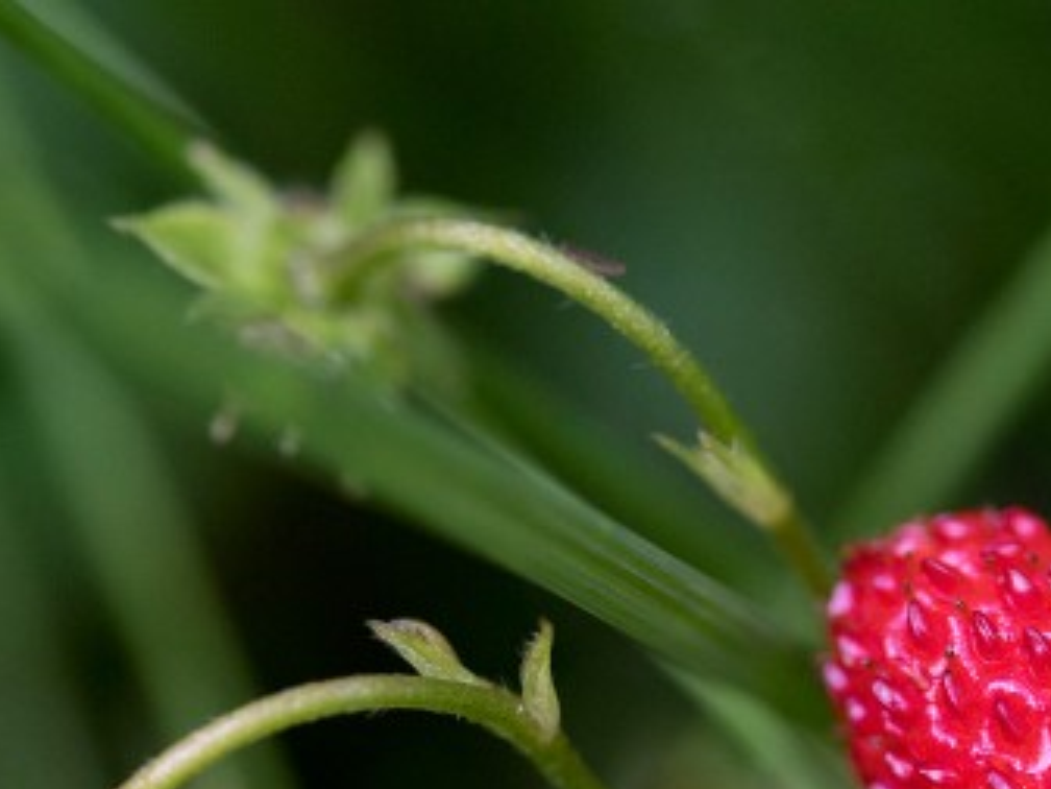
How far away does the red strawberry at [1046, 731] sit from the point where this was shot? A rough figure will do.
Roughly 10 cm.
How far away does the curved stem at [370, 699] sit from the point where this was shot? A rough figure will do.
Roughly 10 cm.
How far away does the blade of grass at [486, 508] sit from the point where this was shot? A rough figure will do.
Roughly 11 cm.
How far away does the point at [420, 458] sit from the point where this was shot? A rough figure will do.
Roughly 12 cm.
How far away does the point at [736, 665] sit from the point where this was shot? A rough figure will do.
Roughly 11 cm.
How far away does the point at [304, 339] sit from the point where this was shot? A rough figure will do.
Roughly 12 cm.
